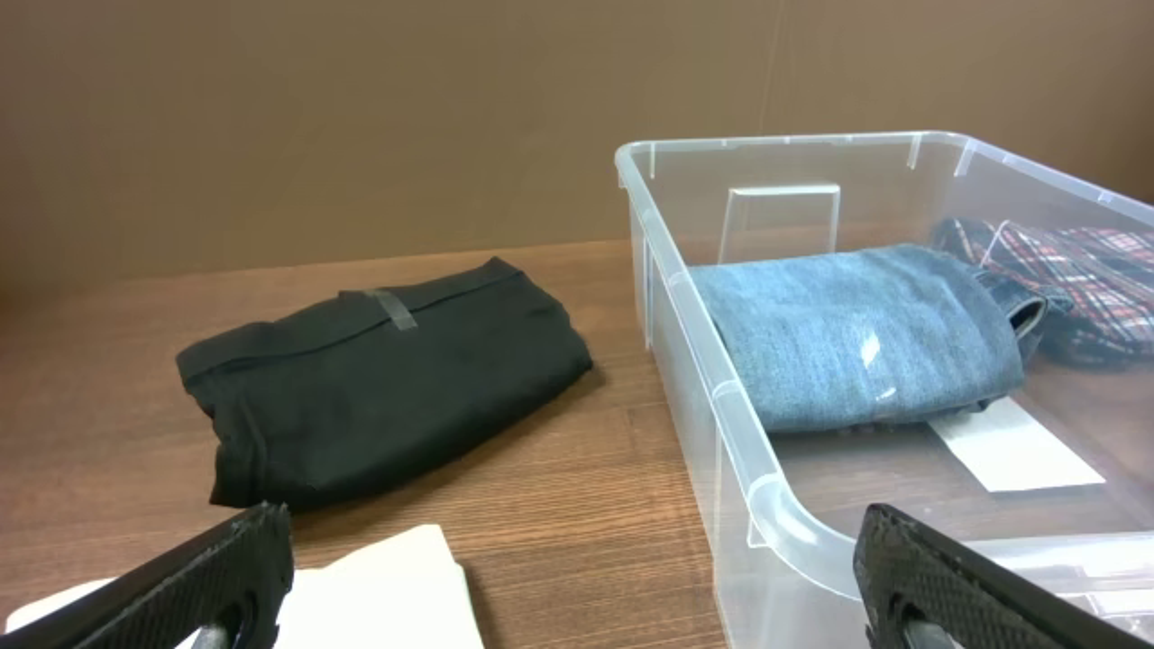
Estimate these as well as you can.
**Quick question, how long is the black garment at pixel (x=347, y=395)?**
Roughly 222 millimetres.

**Which sits further from the lens, the container at pixel (x=747, y=199) or the denim at pixel (x=884, y=334)?**
Farther: the container

**How far is the black garment at pixel (x=347, y=395) from where the picture was taken?**
It's roughly 345 millimetres from the lens.

